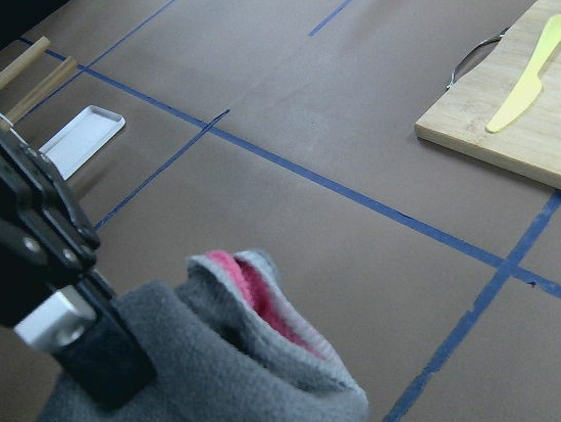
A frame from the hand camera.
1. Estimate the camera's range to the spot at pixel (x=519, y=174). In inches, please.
16.4 in
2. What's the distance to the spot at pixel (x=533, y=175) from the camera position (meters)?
0.404 m
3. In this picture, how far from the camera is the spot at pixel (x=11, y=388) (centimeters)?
44.9 cm
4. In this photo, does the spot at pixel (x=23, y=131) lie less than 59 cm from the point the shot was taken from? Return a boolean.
false
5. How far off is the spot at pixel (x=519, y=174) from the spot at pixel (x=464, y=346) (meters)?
0.168 m
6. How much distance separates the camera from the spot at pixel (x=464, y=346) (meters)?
0.340 m
